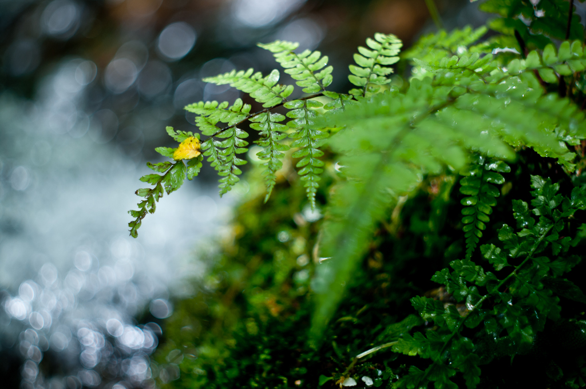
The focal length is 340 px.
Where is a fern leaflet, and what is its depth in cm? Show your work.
Pixel: (307, 143)
Opposite edges: (301, 100), (314, 207)
Apparent size = √((314 − 301)² + (207 − 100)²) = 108 px
Physical size ≈ 4.3 cm
Depth = focal length × physical size ÷ apparent size = 340 × 4.3 ÷ 108 = 13.5 cm
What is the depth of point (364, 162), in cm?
9.4
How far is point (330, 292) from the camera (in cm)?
8.4
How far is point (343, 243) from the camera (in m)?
0.087
